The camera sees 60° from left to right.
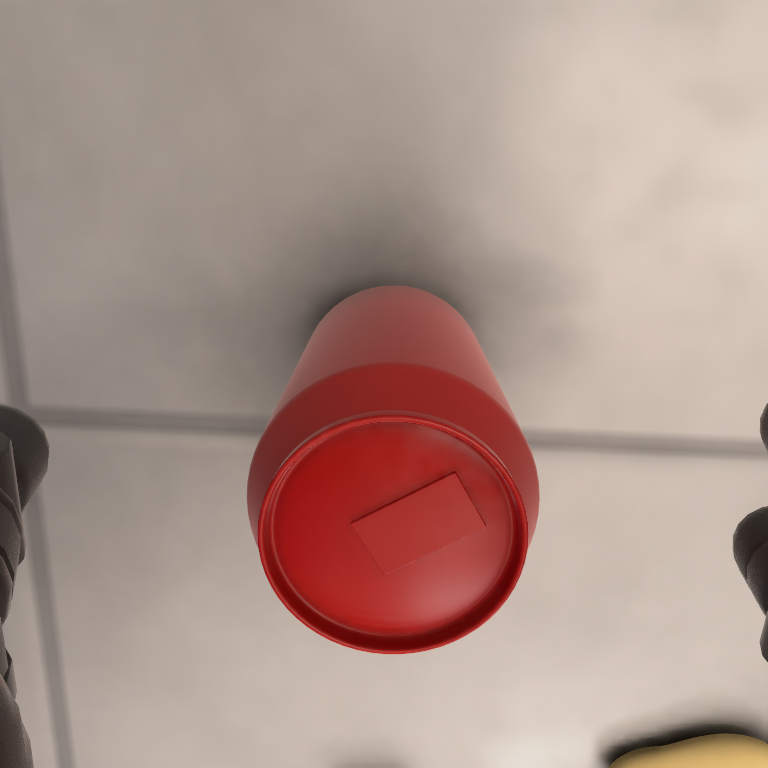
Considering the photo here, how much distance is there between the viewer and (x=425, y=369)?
0.456 feet

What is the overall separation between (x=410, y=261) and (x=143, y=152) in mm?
102

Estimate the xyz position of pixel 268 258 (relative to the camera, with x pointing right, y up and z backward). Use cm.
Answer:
(-4.3, 4.6, -24.6)

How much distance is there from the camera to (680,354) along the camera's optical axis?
255 millimetres

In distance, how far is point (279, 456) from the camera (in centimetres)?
13.5

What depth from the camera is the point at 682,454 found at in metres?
0.268

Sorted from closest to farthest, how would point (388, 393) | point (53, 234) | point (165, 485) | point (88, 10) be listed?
point (388, 393) < point (88, 10) < point (53, 234) < point (165, 485)

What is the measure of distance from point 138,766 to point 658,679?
248 millimetres

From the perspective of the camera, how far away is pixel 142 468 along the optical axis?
27.3 cm

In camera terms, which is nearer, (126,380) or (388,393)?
(388,393)

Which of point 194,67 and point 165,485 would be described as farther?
point 165,485

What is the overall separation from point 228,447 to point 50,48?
15.5 centimetres

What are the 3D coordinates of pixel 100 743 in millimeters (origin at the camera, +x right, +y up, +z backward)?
(-135, -171, -317)

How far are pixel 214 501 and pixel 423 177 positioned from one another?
15.4 cm

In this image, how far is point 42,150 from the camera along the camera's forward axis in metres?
0.236

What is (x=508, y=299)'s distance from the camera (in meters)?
0.249

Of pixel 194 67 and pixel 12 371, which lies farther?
pixel 12 371

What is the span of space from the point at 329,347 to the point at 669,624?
218mm

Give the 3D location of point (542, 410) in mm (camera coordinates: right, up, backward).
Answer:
(63, -10, -263)

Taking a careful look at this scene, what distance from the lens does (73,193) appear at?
9.45 inches

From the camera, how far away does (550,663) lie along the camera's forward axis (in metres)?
0.299

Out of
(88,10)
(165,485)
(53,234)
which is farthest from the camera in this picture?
(165,485)

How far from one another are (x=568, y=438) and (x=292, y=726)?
0.187m
